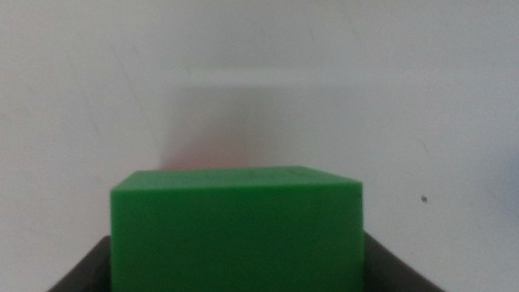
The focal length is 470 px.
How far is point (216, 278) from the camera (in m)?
0.094
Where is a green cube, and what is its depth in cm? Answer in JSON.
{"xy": [239, 238], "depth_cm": 9.5}
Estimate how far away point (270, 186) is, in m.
0.097
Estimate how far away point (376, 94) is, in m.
0.260
